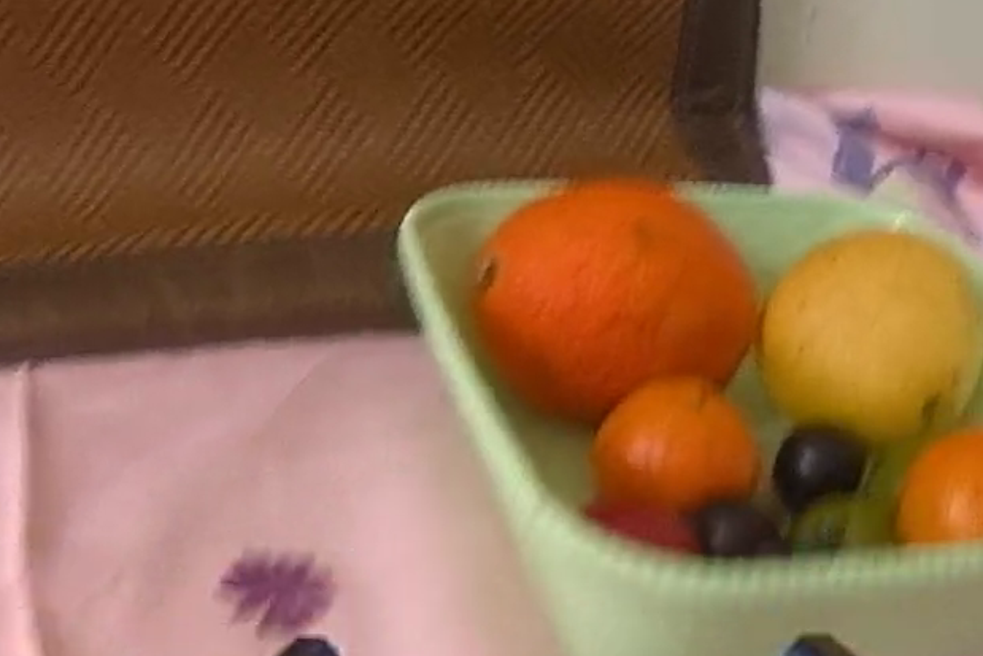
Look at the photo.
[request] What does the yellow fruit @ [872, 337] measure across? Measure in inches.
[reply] 2 in
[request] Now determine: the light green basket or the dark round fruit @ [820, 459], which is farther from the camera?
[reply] the dark round fruit
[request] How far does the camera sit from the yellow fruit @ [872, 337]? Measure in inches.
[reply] 12 in
